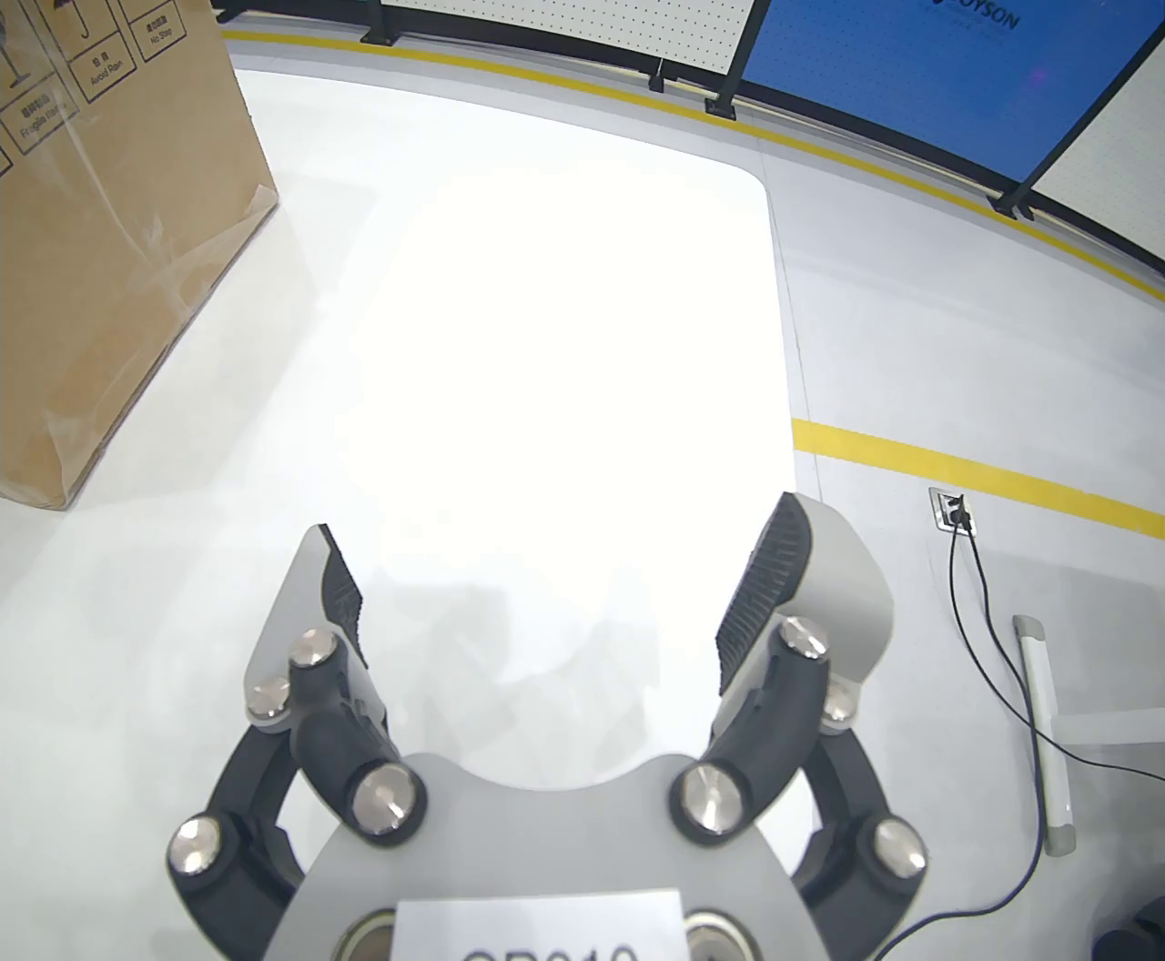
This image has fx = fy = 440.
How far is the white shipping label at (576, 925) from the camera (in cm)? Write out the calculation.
Actual size ≈ 3.1 cm
Opposite edges: (395, 925), (683, 925)
Size in pixels = 683 - 395 = 288 px
Depth = focal length × actual size / size in pixels = 440 × 3.1 / 288 = 4.7 cm
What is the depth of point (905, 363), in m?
1.250
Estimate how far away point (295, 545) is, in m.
0.195
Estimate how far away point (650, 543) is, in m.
0.215
